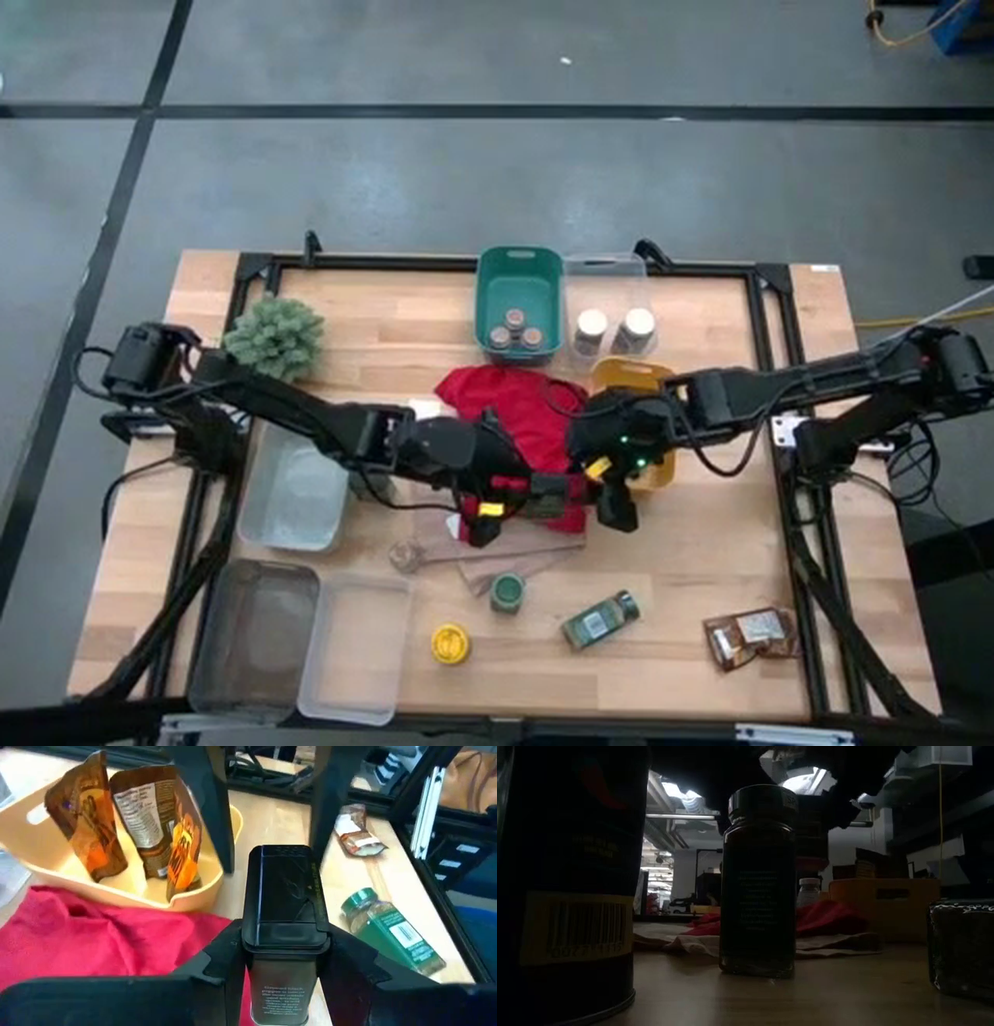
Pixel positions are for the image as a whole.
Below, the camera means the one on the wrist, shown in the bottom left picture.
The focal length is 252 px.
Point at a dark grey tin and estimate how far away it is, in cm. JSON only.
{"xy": [283, 897], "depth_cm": 9.7}
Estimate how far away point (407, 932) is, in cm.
26.2
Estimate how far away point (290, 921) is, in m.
0.091
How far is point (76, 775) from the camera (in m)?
0.210
